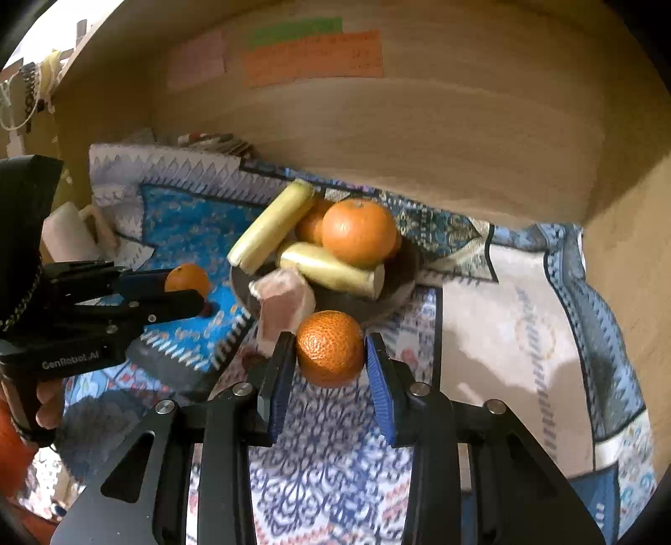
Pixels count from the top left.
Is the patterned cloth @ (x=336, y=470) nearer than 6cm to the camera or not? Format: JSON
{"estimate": false}
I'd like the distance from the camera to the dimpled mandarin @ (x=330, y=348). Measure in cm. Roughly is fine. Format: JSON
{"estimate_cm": 11}
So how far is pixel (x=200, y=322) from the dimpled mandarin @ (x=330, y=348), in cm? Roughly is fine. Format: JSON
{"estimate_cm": 18}
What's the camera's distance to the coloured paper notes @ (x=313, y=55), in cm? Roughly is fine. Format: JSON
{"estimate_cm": 24}
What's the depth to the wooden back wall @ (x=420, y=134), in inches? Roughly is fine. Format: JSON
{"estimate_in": 11}
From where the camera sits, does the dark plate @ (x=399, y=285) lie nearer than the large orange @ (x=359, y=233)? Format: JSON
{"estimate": false}
